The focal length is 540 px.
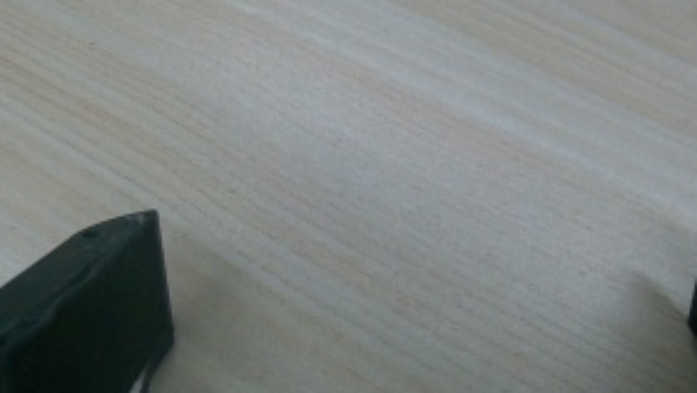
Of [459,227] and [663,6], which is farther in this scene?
[663,6]

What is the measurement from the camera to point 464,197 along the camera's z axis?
0.343 feet

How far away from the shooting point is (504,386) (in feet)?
0.290

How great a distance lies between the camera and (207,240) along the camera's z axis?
0.103 metres

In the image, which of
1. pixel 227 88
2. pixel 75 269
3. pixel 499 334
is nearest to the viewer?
pixel 75 269

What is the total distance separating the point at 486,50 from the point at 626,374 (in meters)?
0.073

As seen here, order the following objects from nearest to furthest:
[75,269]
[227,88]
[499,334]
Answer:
[75,269]
[499,334]
[227,88]

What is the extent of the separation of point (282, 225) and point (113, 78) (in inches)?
2.09

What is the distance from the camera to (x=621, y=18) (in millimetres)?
124

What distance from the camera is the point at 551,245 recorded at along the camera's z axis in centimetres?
9.9

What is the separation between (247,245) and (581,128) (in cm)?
7.2

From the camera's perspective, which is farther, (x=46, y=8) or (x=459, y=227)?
(x=46, y=8)

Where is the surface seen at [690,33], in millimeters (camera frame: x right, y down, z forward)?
(80, -38, 121)

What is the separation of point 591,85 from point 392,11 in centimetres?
4.9

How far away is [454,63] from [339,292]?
5.8cm

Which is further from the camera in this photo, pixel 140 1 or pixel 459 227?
pixel 140 1

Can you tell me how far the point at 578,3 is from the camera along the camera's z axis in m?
0.127

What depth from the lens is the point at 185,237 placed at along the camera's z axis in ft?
0.338

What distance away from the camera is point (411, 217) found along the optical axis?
0.338 ft

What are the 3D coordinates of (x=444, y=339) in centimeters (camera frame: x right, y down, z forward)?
(1.7, 2.5, 9.2)

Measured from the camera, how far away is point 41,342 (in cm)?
5.7

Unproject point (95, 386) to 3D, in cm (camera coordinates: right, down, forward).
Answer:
(-3.0, 2.3, 6.6)
